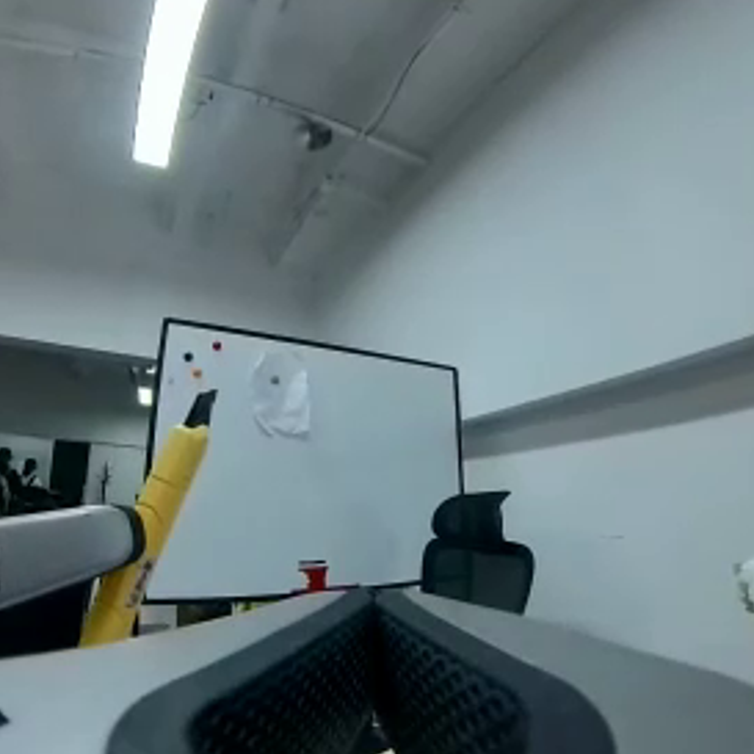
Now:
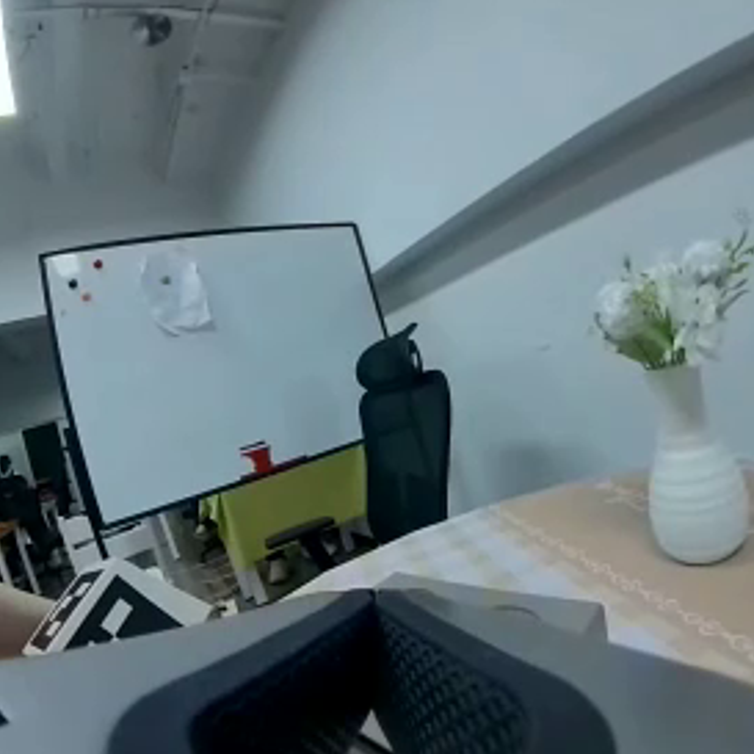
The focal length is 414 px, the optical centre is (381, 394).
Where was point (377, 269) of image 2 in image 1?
[467, 417]
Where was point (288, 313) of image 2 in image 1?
[378, 442]
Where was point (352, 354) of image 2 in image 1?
[431, 501]
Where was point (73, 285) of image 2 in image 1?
[187, 358]
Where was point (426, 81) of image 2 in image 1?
[559, 261]
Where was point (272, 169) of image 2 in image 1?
[381, 291]
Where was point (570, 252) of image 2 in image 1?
[663, 453]
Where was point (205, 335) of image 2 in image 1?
[298, 443]
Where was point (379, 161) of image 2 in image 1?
[495, 320]
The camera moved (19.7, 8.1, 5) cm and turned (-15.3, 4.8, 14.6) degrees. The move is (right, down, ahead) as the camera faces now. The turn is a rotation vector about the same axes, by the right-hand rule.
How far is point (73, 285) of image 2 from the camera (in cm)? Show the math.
Match in image 1: (187, 358)
Lens distortion: too large to triangulate
Depth ≈ 113.5 cm
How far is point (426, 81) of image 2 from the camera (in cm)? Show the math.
Match in image 1: (559, 261)
Lens distortion: too large to triangulate
Depth ≈ 122.0 cm
